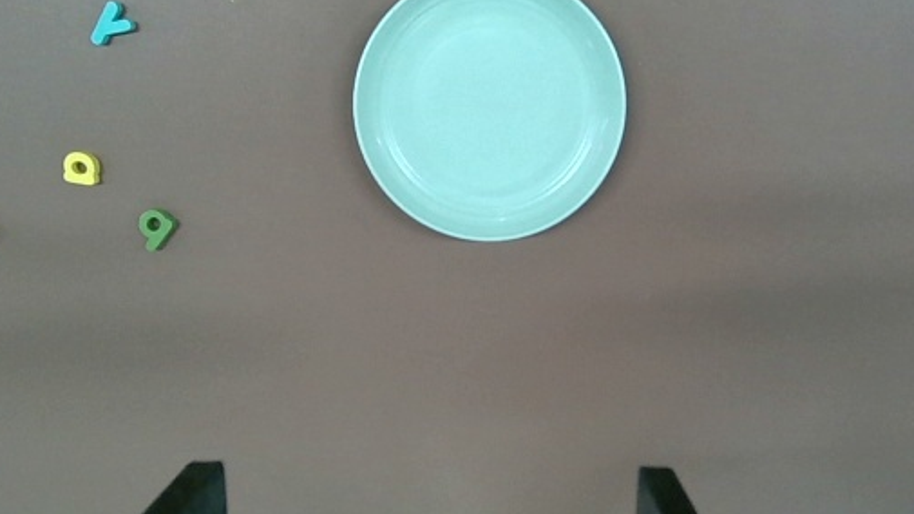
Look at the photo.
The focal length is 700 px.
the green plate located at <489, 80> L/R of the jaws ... Right
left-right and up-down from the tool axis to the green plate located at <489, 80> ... Right 0.018 m, up 0.127 m
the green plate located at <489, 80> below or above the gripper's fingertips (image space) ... Above
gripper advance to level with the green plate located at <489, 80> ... 0.380 m
